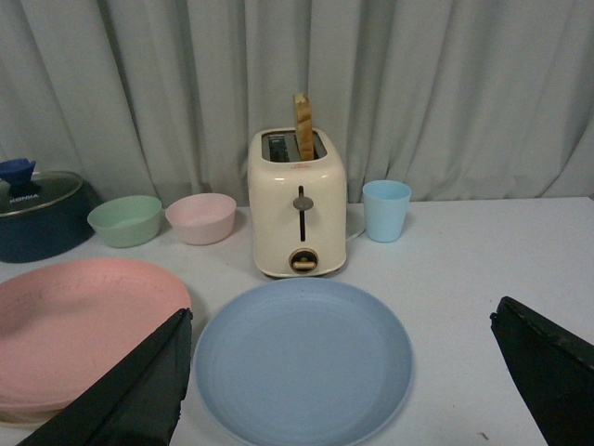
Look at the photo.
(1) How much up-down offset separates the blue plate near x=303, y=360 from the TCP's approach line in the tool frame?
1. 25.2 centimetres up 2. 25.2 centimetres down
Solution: 2
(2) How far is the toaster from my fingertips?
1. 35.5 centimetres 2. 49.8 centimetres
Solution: 1
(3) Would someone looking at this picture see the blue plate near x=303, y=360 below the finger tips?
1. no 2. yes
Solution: 2
